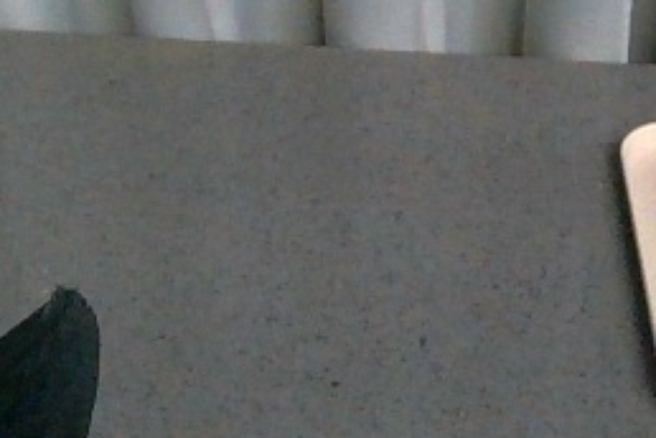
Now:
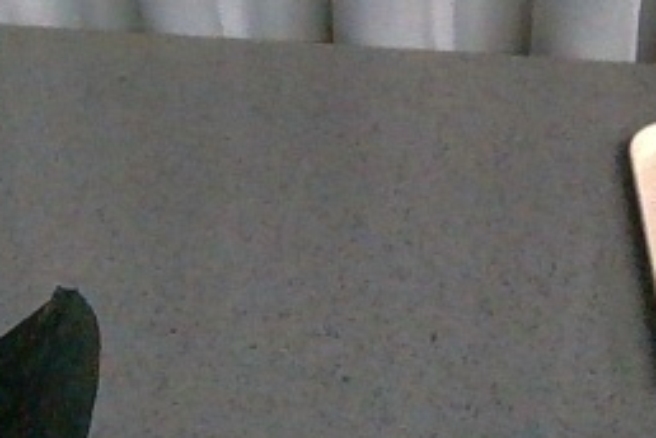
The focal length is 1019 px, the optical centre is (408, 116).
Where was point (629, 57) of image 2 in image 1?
[620, 58]
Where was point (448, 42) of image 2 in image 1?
[439, 43]
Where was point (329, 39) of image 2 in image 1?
[320, 42]
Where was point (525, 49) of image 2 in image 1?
[516, 51]
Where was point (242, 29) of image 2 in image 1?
[233, 32]
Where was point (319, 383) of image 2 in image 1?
[308, 388]
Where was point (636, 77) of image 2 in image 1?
[628, 78]
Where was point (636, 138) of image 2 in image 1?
[627, 140]
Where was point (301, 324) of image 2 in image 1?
[290, 329]
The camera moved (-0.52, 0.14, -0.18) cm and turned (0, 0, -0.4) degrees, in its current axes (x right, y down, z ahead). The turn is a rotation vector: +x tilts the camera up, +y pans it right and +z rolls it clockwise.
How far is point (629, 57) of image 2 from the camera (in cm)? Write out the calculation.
In image 1: (620, 58)
Lens distortion: small
Corrected for the turn = (620, 58) rotated by (0, 0, 0.4) degrees = (620, 59)
Parallax in x = 620 − 629 = -9 px, too small to triangulate
Depth by eye ≈ 66.3 cm
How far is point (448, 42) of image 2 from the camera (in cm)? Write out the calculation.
In image 1: (439, 43)
Lens distortion: small
Corrected for the turn = (439, 43) rotated by (0, 0, 0.4) degrees = (440, 43)
Parallax in x = 440 − 448 = -8 px, too small to triangulate
Depth by eye ≈ 67.5 cm
